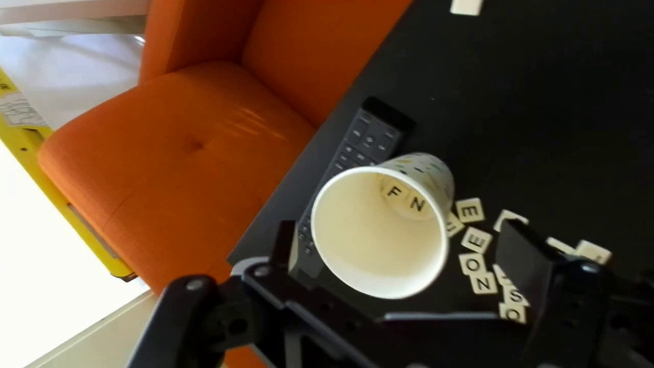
Straight-line distance, the spot at 476,238 to the loose cream-white square letter tiles at 473,264? I need it in centimeters.
Answer: About 2.5 centimetres.
Please tell me whether the pale speckled paper cup at 377,230 or the spot at 148,175 is farther from the camera.
Answer: The spot at 148,175.
Is the camera closer to the loose cream-white square letter tiles at 473,264 than to the spot at 609,303?
Answer: No.
Which one is more in the foreground, the spot at 182,139 or the spot at 314,292?
Answer: The spot at 314,292.
Which of the spot at 516,136 and the spot at 195,258 is at the front, depth-wise?
Answer: The spot at 516,136.
